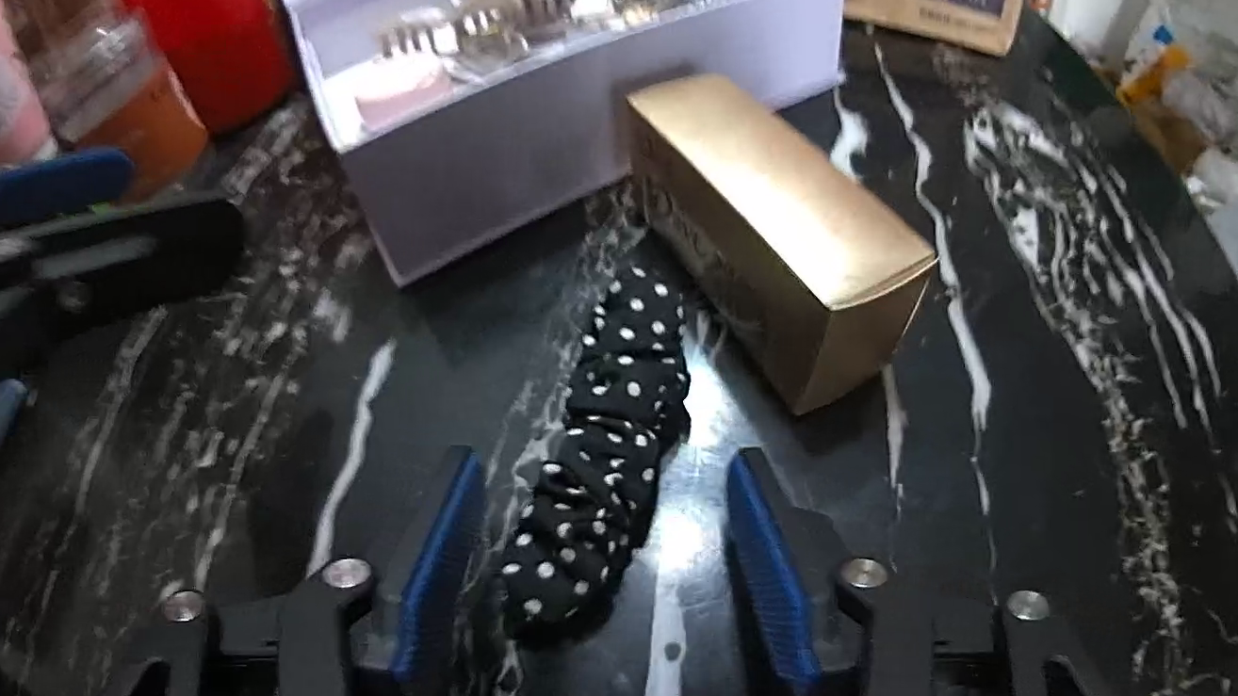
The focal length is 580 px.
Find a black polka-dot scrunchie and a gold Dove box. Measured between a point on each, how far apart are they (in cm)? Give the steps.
Black polka-dot scrunchie: pixel (589, 510), depth ≈ 11.8 cm
Gold Dove box: pixel (808, 268), depth ≈ 12.1 cm
Gap across the image ≈ 7.0 cm
Depth gap = 12.1 - 11.8 = 0.3 cm
Straight-line distance = √(gap across the image² + depth gap²) = √(7.0² + 0.3²) = 7.0 cm
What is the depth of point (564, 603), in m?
0.11
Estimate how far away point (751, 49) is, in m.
0.21
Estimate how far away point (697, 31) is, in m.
0.20
